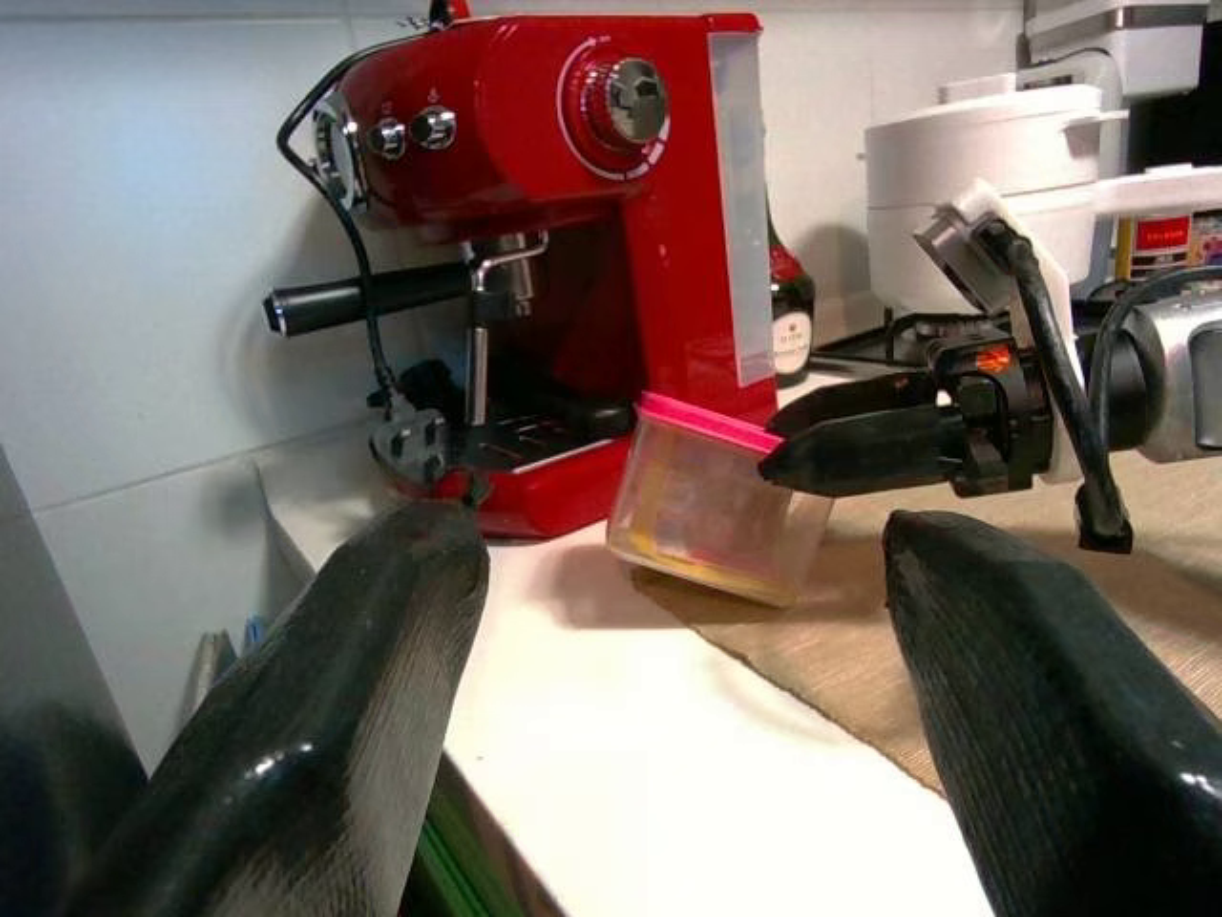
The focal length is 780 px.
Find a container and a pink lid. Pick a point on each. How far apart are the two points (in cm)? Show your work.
Container: pixel (697, 516), depth ≈ 33.7 cm
Pink lid: pixel (663, 409), depth ≈ 32.3 cm
Difference in the image plane ≈ 4.8 cm
Depth difference = 33.7 − 32.3 = 1.4 cm
Total distance = √(difference in the image plane² + depth difference²) = √(4.8² + 1.4²) = 5.0 cm
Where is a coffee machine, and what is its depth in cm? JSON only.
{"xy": [583, 151], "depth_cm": 42.7}
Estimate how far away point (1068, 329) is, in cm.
24.4
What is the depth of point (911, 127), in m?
0.658
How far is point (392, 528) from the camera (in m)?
0.088
